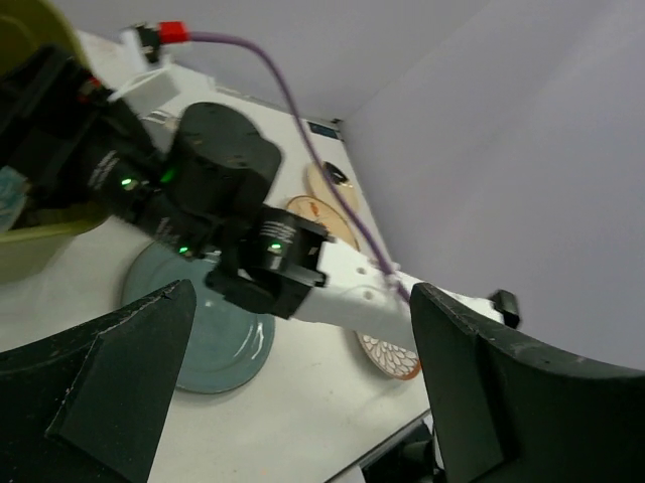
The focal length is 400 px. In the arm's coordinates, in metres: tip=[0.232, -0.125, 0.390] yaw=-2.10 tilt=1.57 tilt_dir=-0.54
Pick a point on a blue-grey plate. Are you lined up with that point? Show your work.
Blue-grey plate: at (232, 339)
Where the gripper would land if lowered vertically: (44, 448)
Gap right in the picture ≈ 0.170 m
Gap up in the picture ≈ 0.159 m
Picture right, in the arm's axes = (cos(yaw), sin(yaw)) = (cos(-2.10), sin(-2.10)) = (-0.505, -0.863)
Picture up, in the arm's axes = (-sin(yaw), cos(yaw)) = (0.863, -0.505)
Move = gap right * picture right + gap up * picture up = 0.170 * (-0.505, -0.863) + 0.159 * (0.863, -0.505) = (0.051, -0.227) m
Goal = tip + move = (0.232, -0.125) + (0.051, -0.227) = (0.283, -0.352) m
Length of the move = sqrt(0.051^2 + (-0.227)^2) = 0.233 m
Lined up (within 0.02 m)? 0.233 >= 0.02, so no
